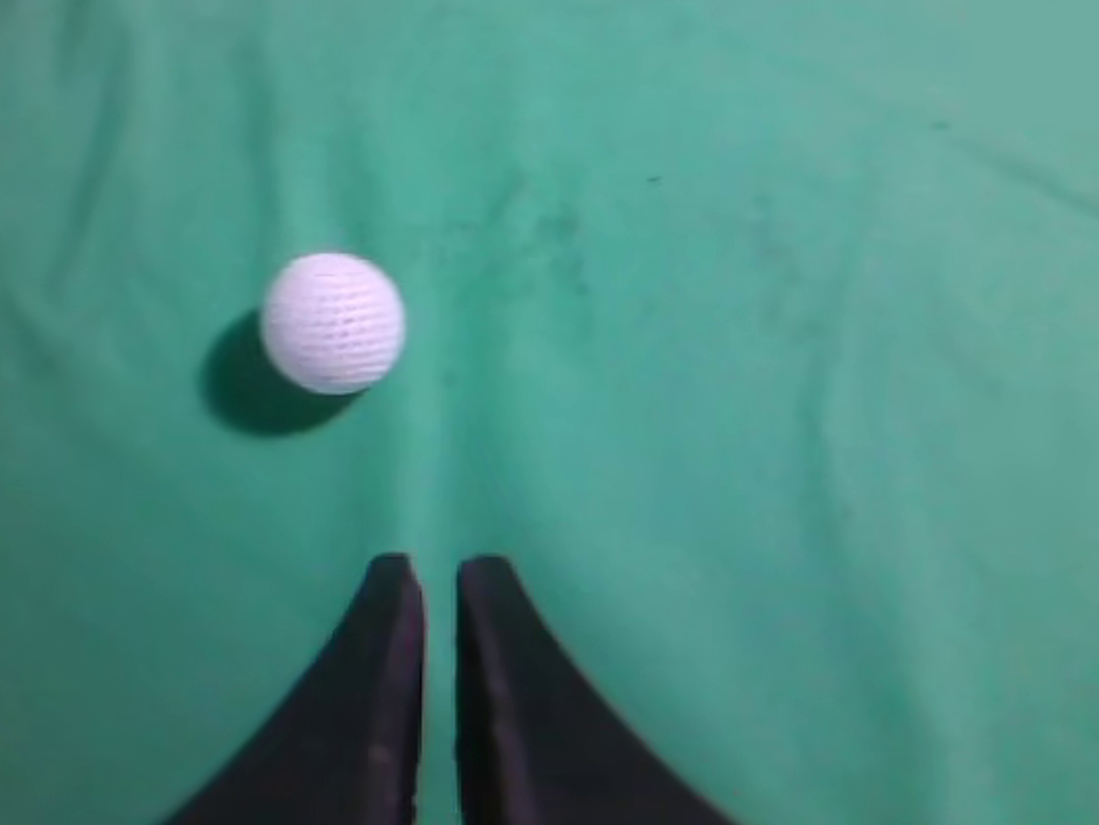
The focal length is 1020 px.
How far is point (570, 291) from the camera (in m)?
0.313
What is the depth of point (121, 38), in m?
0.347
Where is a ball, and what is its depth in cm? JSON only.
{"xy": [335, 316], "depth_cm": 27.0}
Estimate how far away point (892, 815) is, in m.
0.264
